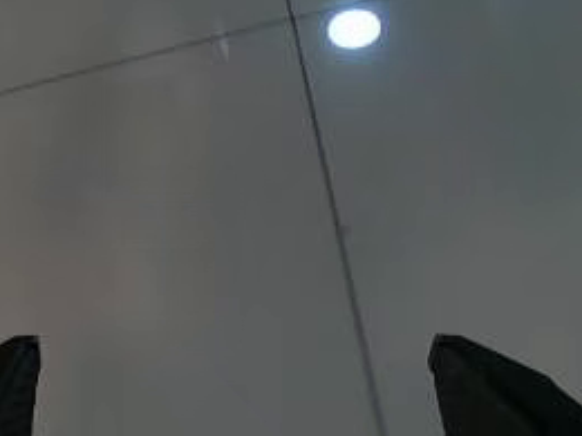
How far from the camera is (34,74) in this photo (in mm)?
969

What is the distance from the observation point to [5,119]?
94.3 centimetres

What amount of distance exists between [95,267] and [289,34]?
30.3 centimetres

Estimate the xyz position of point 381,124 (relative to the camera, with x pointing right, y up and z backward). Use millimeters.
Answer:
(78, 84, -853)

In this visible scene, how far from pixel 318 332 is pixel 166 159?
23.7 cm

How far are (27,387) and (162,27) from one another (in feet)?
2.95

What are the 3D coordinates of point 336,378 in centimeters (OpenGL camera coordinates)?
(3.4, -12.5, -72.6)

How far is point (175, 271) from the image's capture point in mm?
805

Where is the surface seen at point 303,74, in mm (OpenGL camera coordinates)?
(9, 137, -894)

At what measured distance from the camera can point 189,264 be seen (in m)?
0.81

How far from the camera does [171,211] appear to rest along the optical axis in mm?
839

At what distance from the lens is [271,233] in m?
0.81

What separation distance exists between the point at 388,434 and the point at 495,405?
24.31 inches

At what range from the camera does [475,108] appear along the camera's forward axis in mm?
849

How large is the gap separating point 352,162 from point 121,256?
0.22m

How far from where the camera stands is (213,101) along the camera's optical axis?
0.90 m

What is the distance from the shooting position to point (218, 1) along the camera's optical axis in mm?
969
